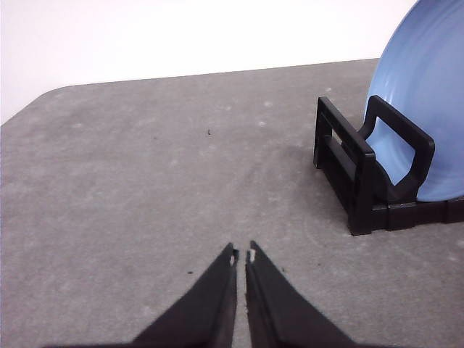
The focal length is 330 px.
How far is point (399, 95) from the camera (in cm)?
36.2
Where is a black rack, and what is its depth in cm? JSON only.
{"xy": [375, 204], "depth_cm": 27.3}
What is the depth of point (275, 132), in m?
0.454
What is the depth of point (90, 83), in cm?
69.3
